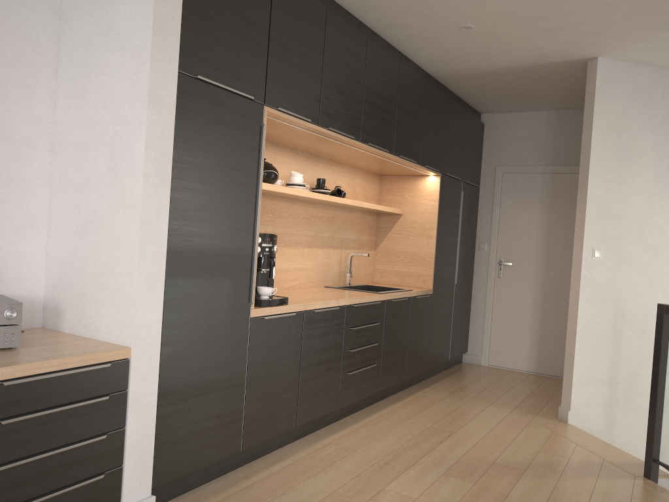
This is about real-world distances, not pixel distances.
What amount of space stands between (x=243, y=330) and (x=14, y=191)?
3.97ft

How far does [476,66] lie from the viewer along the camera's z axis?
15.2 ft

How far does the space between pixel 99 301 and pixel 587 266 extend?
11.1 ft

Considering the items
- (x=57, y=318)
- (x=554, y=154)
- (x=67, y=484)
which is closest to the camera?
(x=67, y=484)

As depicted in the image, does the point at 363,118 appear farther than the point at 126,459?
Yes

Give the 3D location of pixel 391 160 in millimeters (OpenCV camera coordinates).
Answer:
(434, -695, 4452)

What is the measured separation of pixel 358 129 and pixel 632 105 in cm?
214

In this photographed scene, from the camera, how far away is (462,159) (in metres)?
5.69

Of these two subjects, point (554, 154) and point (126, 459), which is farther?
point (554, 154)

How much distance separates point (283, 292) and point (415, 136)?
170cm

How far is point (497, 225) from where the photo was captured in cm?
616

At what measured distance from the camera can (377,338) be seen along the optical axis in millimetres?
4302

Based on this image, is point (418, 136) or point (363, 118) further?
point (418, 136)

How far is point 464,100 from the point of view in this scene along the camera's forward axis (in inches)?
226

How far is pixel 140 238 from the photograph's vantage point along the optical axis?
233cm

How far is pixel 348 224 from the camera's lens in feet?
16.5

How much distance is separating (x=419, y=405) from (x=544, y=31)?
2.82m

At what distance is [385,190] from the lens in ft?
18.0

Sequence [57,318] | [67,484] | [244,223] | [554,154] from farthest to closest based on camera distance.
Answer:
[554,154], [244,223], [57,318], [67,484]

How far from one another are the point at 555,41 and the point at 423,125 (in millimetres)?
1191

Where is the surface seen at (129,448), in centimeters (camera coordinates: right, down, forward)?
(-83, 80, 235)

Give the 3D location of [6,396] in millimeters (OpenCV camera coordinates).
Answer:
(-1077, 477, 1901)

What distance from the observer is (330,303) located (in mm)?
3680
